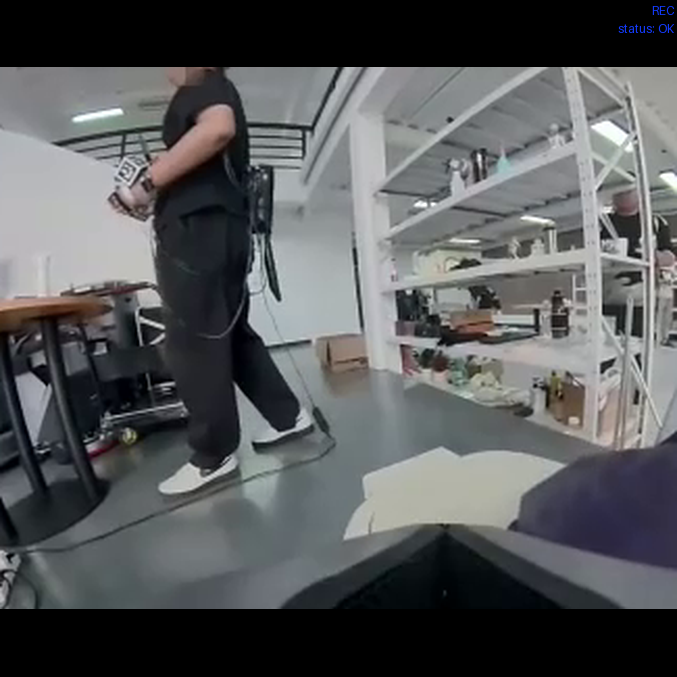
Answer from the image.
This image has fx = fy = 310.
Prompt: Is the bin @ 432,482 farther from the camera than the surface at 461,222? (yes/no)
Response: No

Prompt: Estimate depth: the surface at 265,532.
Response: The surface at 265,532 sits about 84 cm away.

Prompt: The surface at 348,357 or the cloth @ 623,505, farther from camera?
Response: The surface at 348,357 is the farther one.

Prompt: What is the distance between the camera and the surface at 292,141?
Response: Roughly 502 cm from the viewpoint.

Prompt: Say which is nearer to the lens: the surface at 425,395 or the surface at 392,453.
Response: Going with the surface at 392,453.

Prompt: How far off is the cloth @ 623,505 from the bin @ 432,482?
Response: Estimated: 19 cm.

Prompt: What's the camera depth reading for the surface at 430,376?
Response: I'd say 259 cm.

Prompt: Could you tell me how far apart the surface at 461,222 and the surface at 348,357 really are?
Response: About 155 cm.

